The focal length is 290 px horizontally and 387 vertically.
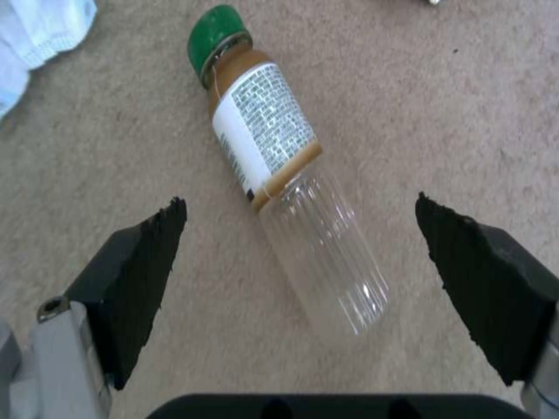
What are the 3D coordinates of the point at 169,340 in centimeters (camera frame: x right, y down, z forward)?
(-6.8, 6.0, 17.2)

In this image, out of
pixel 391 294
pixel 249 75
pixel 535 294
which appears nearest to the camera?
pixel 535 294

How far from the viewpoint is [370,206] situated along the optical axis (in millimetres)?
208

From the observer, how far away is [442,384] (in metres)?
0.20

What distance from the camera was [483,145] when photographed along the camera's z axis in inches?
9.21

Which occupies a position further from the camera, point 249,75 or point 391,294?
point 391,294

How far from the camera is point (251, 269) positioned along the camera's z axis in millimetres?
186

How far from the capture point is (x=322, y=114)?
0.21m

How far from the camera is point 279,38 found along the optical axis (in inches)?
8.36

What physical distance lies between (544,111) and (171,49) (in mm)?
313

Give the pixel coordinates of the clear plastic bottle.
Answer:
(286, 175)

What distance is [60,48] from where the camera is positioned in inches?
7.12

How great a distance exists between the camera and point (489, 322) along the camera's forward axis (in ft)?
0.28

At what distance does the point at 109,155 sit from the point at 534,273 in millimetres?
210

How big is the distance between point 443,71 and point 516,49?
0.08 meters

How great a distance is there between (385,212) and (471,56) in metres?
0.14

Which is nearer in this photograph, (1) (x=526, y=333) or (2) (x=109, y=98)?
(1) (x=526, y=333)

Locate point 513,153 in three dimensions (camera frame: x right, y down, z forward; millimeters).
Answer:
(196, -35, 238)
